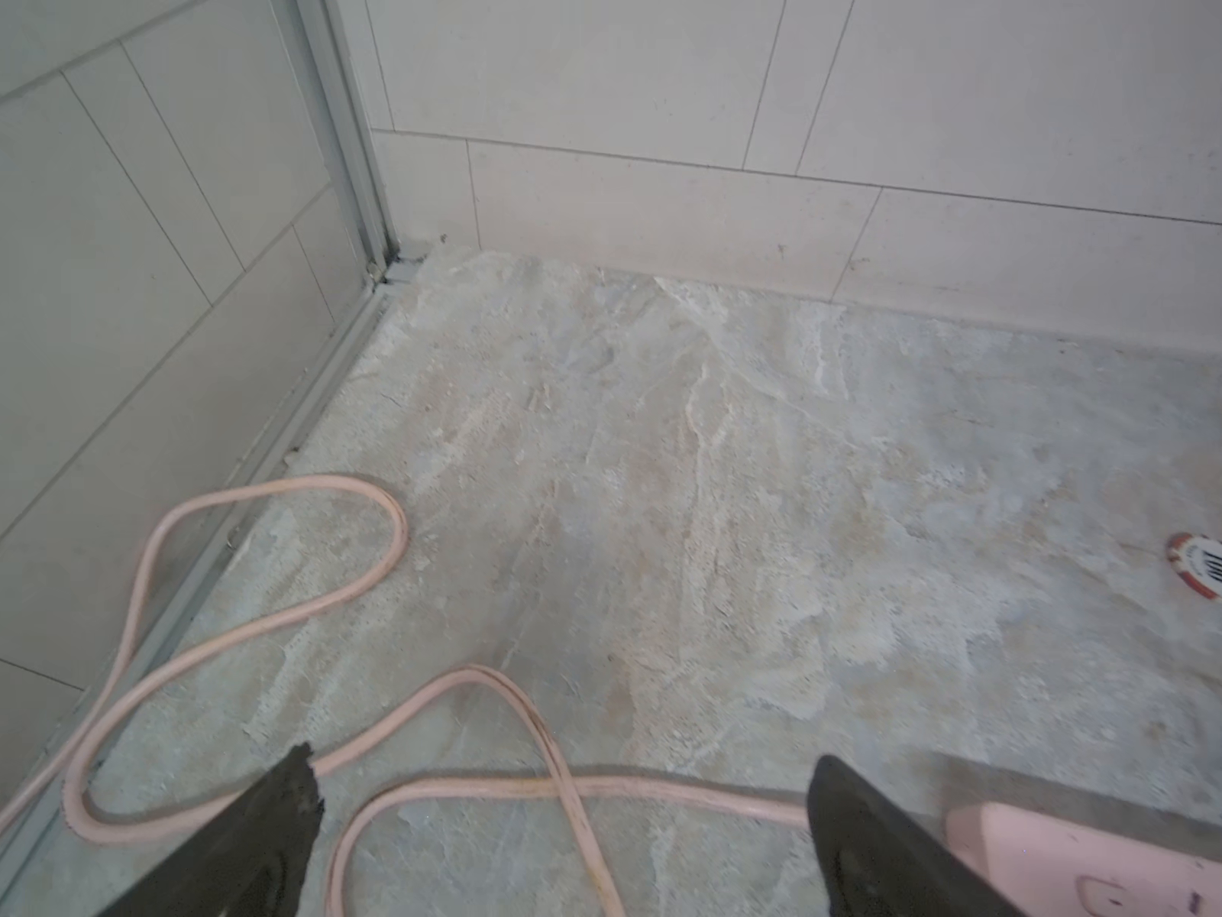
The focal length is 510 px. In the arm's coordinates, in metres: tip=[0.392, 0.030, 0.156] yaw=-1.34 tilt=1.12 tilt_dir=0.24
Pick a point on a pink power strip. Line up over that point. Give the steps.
Pink power strip: at (1065, 870)
Going straight down, the gripper lands at: (564, 842)
Error right in the image ≈ 0.175 m
Error up in the image ≈ -0.009 m
Image right, in the arm's axes = (cos(yaw), sin(yaw)) = (cos(-1.34), sin(-1.34)) = (0.229, -0.973)
Image up, in the arm's axes = (-sin(yaw), cos(yaw)) = (0.973, 0.229)
Move = error right × image right + error up × image up = 0.175 × (0.229, -0.973) + (-0.009) × (0.973, 0.229) = (0.031, -0.172) m
New position = tip + move = (0.392, 0.030) + (0.031, -0.172) = (0.423, -0.142) m
Distance to move = √(0.031² + (-0.172)²) = 0.175 m
Already lined up (within 0.02 m)? 0.175 ≥ 0.02, so no
